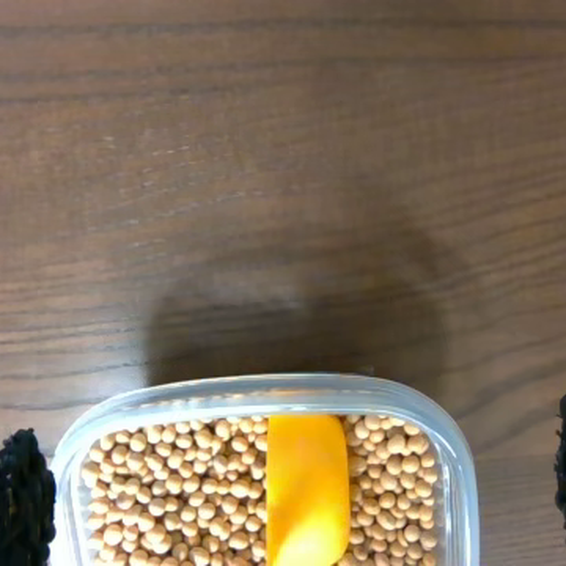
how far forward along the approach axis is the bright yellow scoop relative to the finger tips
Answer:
Around 7.3 centimeters to go.
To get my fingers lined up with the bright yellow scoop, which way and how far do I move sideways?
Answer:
Maybe 0.9 centimeters right.
